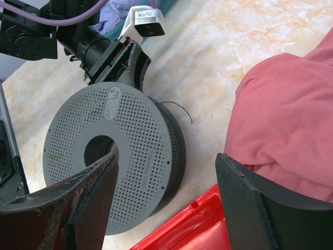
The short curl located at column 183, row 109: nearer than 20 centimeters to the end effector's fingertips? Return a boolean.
false
